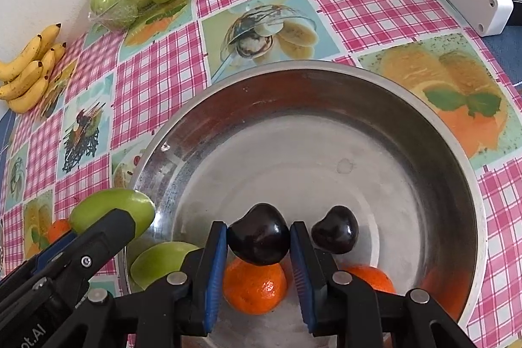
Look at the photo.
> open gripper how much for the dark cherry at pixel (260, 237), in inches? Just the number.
1.1
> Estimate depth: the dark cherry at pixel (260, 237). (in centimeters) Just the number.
11.5
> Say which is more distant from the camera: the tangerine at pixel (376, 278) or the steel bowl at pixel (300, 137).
steel bowl
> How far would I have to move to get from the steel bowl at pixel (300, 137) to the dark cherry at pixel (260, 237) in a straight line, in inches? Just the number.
3.4
